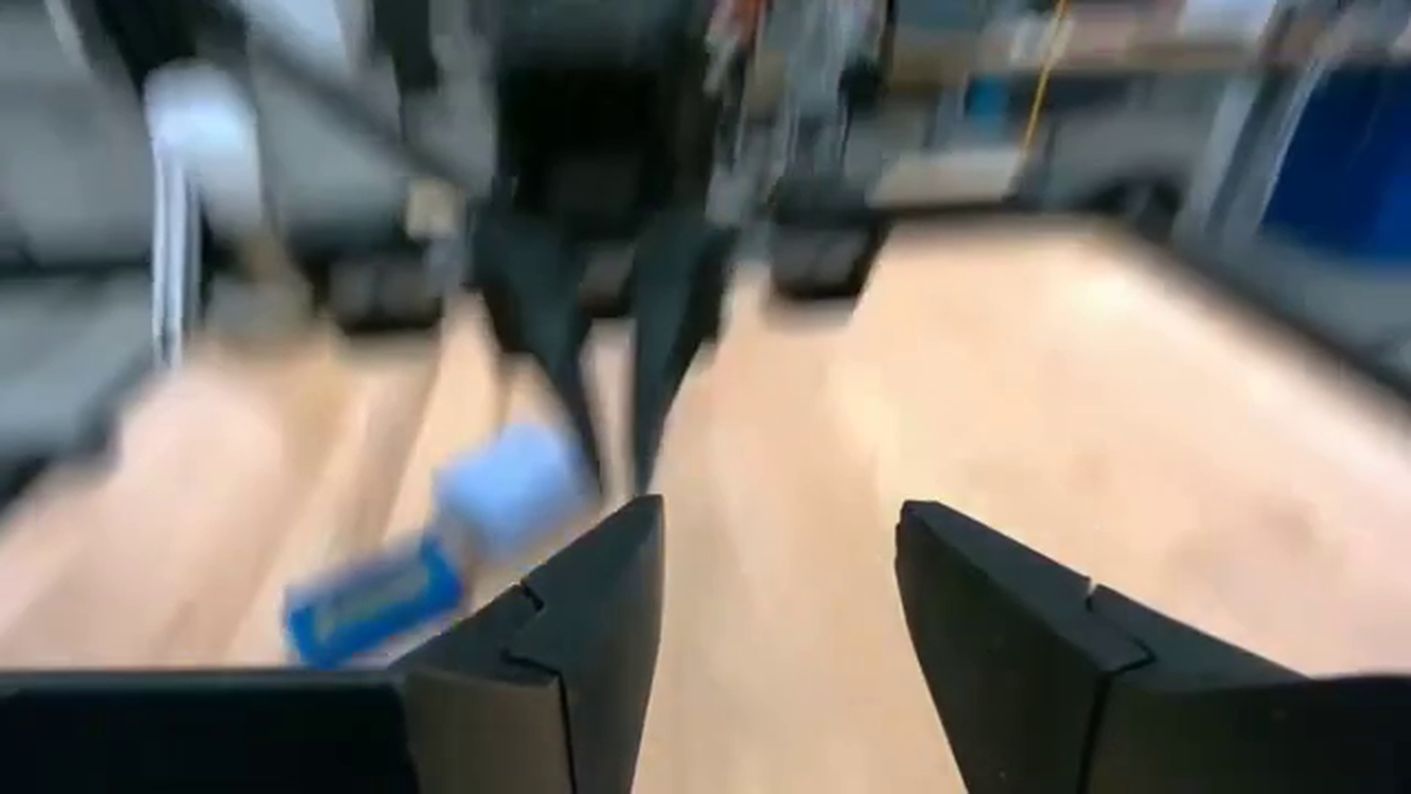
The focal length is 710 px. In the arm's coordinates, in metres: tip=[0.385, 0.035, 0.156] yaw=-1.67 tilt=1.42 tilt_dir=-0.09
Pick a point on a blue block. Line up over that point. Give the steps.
Blue block: at (384, 596)
Where the gripper would land: below the image
Error right in the image ≈ -0.148 m
Error up in the image ≈ 0.123 m
Image right, in the arm's axes = (cos(yaw), sin(yaw)) = (cos(-1.67), sin(-1.67)) = (-0.099, -0.995)
Image up, in the arm's axes = (-sin(yaw), cos(yaw)) = (0.995, -0.099)
Move = error right × image right + error up × image up = -0.148 × (-0.099, -0.995) + 0.123 × (0.995, -0.099) = (0.137, 0.135) m
New position = tip + move = (0.385, 0.035) + (0.137, 0.135) = (0.522, 0.170) m
Distance to move = √(0.137² + 0.135²) = 0.192 m
Lined up to begin with (within 0.02 m)? 0.192 ≥ 0.02, so no
